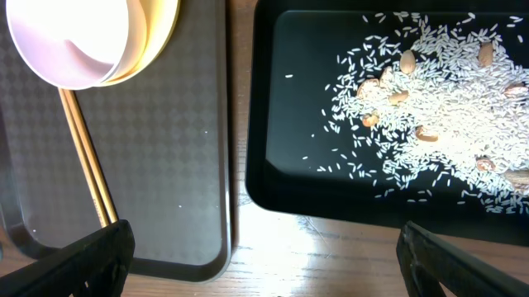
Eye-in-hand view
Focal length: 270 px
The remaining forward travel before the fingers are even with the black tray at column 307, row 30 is 19 cm.
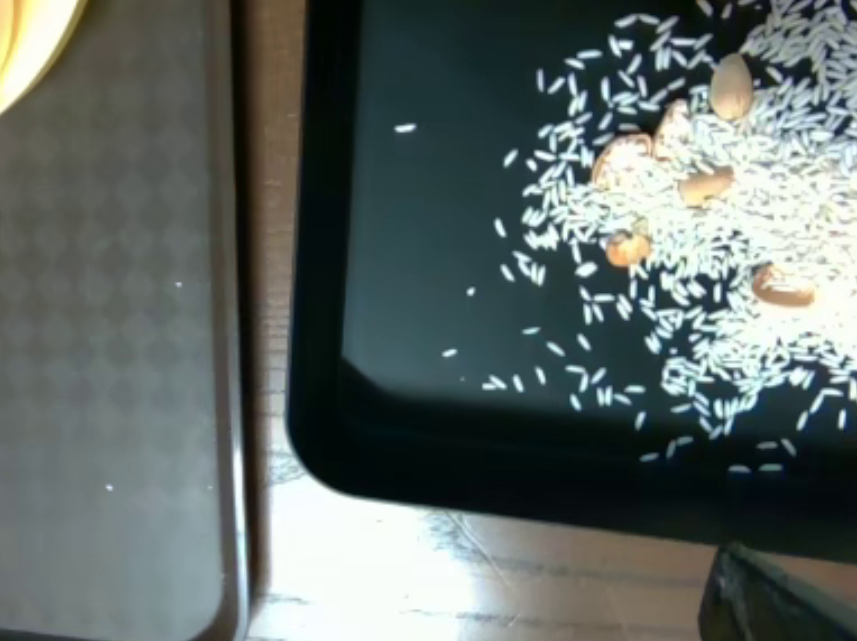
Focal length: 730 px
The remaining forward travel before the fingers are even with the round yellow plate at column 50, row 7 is 19 cm.
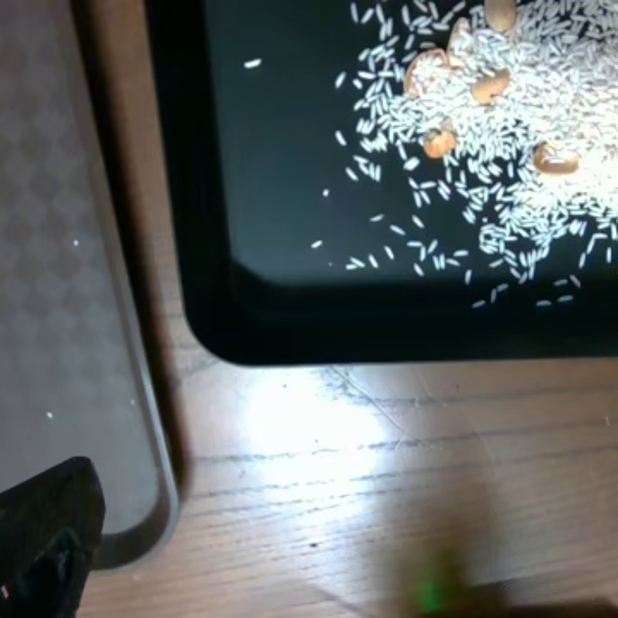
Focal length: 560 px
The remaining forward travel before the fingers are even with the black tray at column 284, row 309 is 16 cm.
